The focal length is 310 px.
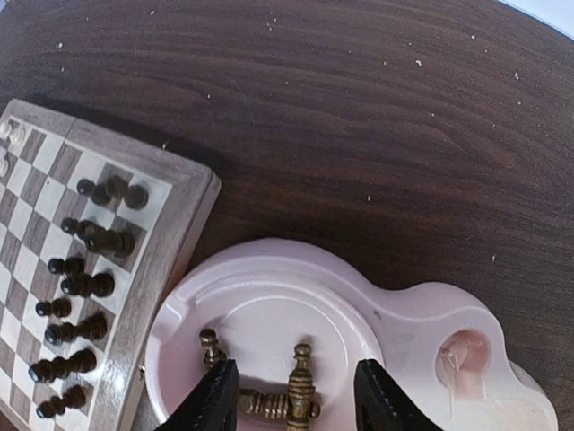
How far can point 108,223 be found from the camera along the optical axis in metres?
0.19

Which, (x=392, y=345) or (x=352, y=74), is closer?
(x=392, y=345)

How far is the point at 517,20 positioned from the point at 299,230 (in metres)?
0.37

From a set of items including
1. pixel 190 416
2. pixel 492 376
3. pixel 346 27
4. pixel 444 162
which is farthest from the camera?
pixel 346 27

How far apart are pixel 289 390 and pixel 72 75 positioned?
365mm

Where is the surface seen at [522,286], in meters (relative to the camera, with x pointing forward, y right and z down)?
(0.185, 0.181, 0.058)

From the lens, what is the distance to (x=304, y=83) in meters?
0.23

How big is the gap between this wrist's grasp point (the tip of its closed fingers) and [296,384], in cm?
8.8

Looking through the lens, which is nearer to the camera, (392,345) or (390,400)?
(390,400)

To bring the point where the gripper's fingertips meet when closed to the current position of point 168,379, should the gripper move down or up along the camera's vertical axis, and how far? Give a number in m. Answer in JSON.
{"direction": "down", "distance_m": 0.038}

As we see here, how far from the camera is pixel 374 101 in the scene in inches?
8.77

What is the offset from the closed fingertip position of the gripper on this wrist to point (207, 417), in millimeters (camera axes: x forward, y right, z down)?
(-29, -23, -3)

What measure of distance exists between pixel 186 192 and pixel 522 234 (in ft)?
0.83

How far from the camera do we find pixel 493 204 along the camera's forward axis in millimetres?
200

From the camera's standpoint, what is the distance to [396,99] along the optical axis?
223 mm

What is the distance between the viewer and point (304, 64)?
23.3 centimetres

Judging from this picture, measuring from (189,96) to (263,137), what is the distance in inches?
3.05

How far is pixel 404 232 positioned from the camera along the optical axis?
0.20m

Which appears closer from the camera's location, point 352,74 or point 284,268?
point 284,268

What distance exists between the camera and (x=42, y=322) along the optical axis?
0.17 m

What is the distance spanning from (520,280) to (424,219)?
9.8 centimetres

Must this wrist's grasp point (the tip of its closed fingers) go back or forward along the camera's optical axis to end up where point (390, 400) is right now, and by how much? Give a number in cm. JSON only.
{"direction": "back", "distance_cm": 2.7}

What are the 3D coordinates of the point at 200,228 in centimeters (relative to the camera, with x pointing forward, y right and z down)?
(20.1, -6.2, 1.1)

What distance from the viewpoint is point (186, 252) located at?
193mm

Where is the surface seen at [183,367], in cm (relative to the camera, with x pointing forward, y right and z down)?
(15.6, -6.3, 9.1)

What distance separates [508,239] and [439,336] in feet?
0.38

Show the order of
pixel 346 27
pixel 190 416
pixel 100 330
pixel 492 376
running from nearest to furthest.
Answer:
pixel 190 416, pixel 492 376, pixel 100 330, pixel 346 27
